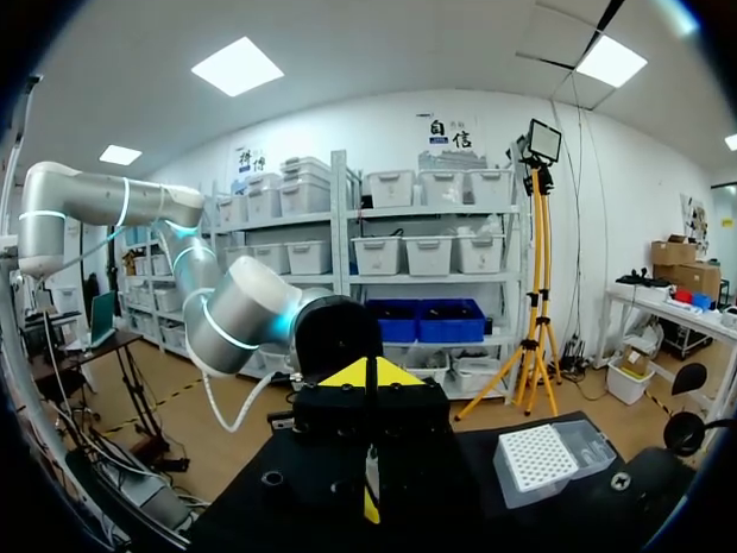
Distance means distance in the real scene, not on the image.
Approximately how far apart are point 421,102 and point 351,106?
2.189 feet

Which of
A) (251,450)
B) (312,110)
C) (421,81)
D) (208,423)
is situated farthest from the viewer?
(312,110)

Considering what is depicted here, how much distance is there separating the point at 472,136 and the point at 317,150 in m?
1.415

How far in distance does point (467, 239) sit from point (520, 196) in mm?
481

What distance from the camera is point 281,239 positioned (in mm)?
2183

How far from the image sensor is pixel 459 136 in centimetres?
182.4

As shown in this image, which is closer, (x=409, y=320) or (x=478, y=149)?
(x=409, y=320)

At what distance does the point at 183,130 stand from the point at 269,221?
2.010m

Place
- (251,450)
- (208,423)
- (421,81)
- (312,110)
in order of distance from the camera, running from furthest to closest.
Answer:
(312,110)
(421,81)
(208,423)
(251,450)

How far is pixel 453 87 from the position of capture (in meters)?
1.745

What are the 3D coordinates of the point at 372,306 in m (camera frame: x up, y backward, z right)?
(-0.239, -2.014, 0.033)

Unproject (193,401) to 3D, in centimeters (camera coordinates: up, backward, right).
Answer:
(-103.1, -149.1, -143.8)

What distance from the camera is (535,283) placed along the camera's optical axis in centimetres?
121.6

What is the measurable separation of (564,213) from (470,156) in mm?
999

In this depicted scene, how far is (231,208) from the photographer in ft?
5.831

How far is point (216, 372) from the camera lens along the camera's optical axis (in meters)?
0.275

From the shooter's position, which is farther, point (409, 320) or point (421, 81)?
point (421, 81)

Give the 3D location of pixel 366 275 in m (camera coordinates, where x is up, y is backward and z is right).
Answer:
(0.008, -1.562, -0.011)

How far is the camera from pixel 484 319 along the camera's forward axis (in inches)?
54.66

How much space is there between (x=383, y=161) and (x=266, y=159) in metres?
1.221

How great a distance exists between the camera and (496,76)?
144.4cm

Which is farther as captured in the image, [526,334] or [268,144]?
[268,144]

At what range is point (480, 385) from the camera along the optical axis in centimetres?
147.3
